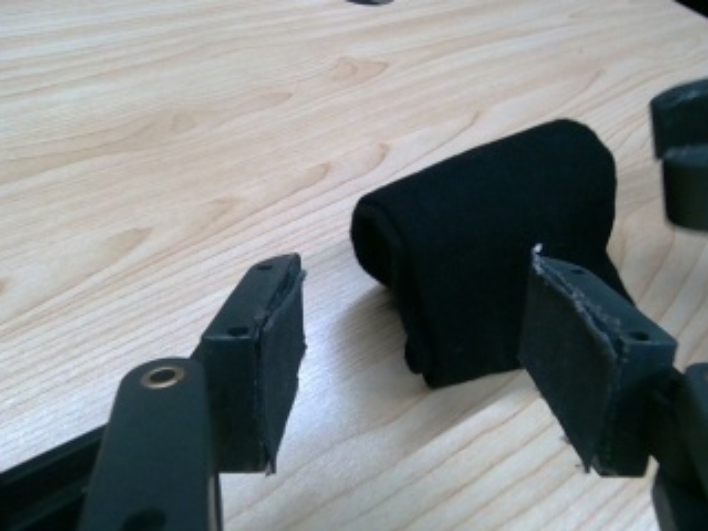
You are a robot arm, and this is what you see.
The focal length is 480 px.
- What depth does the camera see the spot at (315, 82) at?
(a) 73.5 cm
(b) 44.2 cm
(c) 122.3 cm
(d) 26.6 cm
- (d) 26.6 cm
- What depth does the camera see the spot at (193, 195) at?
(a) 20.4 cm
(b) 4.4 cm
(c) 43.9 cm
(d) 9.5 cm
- (a) 20.4 cm
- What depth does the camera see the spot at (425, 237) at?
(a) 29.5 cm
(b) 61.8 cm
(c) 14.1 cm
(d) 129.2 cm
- (c) 14.1 cm
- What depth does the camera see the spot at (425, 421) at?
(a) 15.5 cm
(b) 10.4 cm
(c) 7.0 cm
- (a) 15.5 cm
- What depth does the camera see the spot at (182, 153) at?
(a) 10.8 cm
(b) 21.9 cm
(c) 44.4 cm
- (b) 21.9 cm
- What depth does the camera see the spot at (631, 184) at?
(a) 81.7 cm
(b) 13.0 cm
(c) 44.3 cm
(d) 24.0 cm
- (d) 24.0 cm
